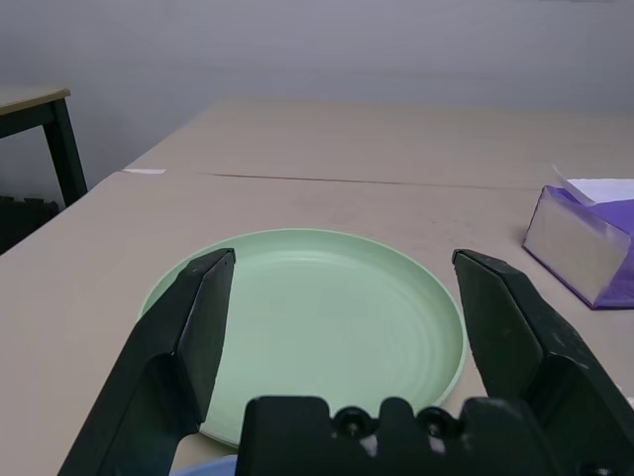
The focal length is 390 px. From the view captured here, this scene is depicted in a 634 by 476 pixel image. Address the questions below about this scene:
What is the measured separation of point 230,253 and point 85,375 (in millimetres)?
154

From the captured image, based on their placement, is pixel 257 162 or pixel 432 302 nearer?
pixel 432 302

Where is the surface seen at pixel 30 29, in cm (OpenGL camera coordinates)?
(-91.9, 66.6, -124.0)

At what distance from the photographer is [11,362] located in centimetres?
21.7

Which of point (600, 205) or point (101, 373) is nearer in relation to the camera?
point (101, 373)

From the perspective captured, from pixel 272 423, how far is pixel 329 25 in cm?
119.2

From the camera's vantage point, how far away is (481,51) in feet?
3.44

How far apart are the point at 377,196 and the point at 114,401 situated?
40.7 cm

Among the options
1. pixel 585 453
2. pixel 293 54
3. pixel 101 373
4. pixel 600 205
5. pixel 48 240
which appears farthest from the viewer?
pixel 293 54

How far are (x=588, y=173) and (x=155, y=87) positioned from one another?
1.24 metres

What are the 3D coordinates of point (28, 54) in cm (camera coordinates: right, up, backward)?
(-96.3, 61.1, -128.9)

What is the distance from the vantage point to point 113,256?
0.32m

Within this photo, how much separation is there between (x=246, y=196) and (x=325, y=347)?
0.827 ft

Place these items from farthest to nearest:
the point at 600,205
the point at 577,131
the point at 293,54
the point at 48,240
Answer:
1. the point at 293,54
2. the point at 577,131
3. the point at 48,240
4. the point at 600,205

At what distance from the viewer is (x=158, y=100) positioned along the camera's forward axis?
1.30 meters

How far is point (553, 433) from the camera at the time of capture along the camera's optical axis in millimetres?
78

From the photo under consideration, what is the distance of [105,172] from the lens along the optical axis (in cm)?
148.7

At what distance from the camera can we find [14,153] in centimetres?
150.6

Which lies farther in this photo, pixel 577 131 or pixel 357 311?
pixel 577 131

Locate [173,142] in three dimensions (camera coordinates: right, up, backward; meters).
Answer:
(-0.231, 0.154, -0.624)

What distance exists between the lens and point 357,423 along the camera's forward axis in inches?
2.48

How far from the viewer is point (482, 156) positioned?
2.017 feet

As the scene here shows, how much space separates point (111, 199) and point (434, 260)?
33.6 centimetres
